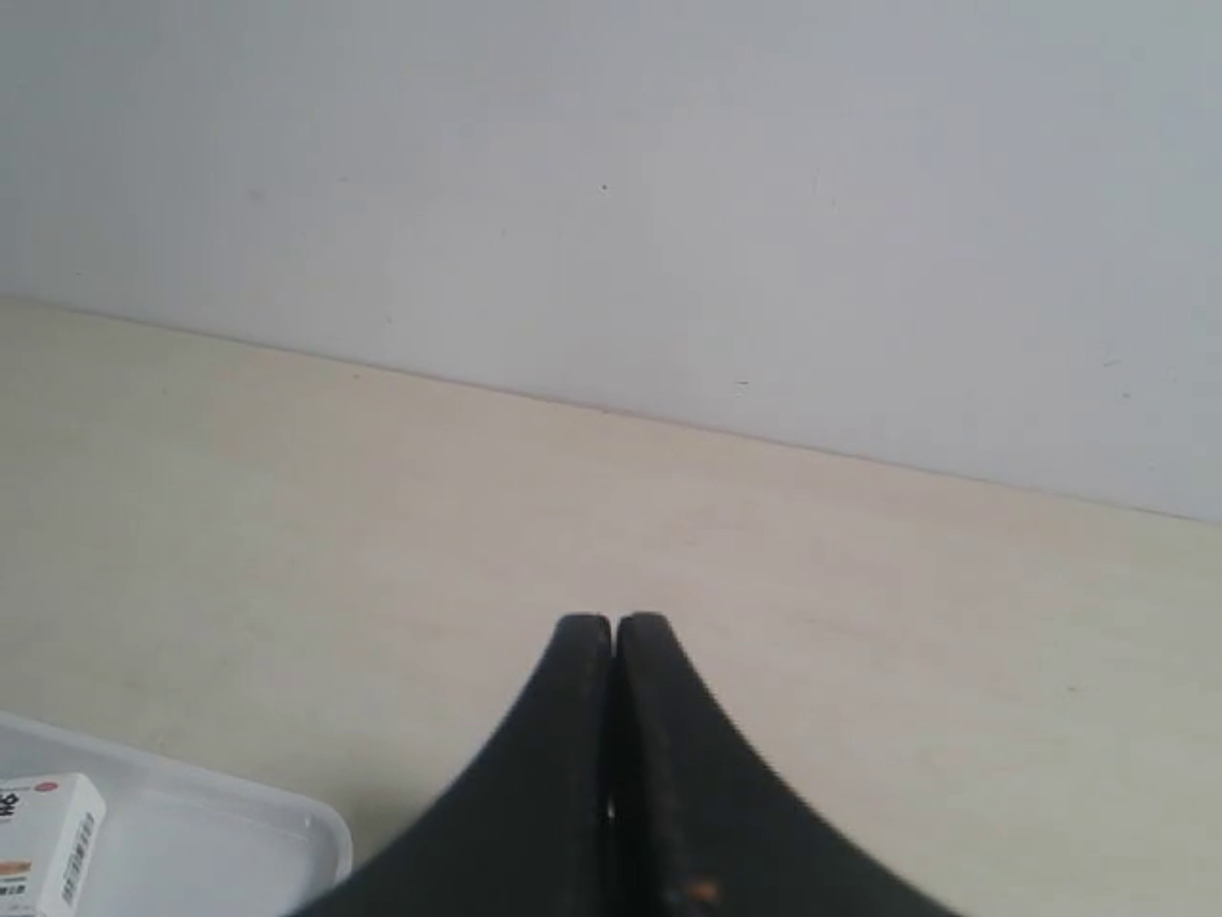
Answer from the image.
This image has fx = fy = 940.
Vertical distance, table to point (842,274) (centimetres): 13.5
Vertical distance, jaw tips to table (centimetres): 31.2
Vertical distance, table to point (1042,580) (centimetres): 0.0
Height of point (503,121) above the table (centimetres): 20.2
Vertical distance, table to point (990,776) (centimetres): 0.0
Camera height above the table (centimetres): 41.4
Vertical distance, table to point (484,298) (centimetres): 7.7
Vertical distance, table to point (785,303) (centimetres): 11.0
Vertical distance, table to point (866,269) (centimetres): 14.0
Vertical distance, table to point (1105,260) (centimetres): 16.5
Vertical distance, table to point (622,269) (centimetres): 11.6
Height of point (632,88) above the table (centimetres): 23.0
